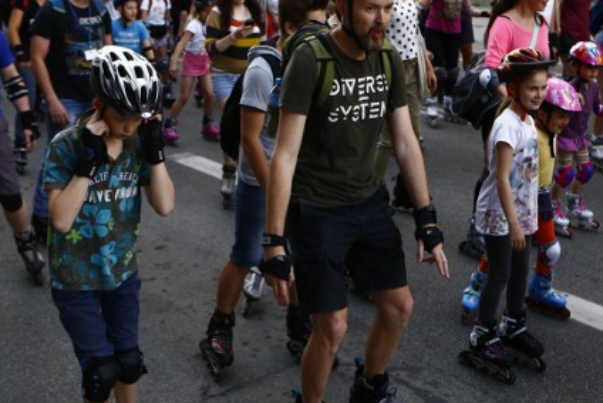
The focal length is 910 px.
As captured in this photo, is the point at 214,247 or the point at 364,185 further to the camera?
the point at 214,247

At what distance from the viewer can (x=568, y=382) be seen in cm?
451

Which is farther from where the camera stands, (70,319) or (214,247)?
(214,247)

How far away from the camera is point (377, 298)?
3736 millimetres

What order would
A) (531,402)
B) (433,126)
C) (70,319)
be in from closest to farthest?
(70,319) → (531,402) → (433,126)

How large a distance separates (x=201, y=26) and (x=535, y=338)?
5548 mm

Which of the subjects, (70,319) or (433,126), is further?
(433,126)

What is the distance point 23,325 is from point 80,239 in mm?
2116

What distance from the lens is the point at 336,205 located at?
3589 millimetres

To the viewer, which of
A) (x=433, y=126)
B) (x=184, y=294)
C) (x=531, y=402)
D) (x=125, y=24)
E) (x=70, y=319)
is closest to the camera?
(x=70, y=319)

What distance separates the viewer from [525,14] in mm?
5850

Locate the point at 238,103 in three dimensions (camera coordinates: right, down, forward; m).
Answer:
(-0.31, -0.49, 4.55)

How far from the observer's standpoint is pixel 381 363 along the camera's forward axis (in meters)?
3.85

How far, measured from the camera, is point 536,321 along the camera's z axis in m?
5.21

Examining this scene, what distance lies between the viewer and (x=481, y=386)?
4501 mm

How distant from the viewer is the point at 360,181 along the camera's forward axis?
11.9 ft

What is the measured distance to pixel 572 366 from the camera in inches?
184

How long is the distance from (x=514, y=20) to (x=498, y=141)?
5.58 feet

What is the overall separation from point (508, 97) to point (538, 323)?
1.39 meters

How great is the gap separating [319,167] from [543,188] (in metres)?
1.81

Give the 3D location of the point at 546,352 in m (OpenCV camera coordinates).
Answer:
(1.31, 0.81, 4.84)

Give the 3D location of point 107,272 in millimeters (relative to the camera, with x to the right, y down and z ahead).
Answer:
(-750, 275, 3551)

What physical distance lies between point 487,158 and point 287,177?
1713 mm
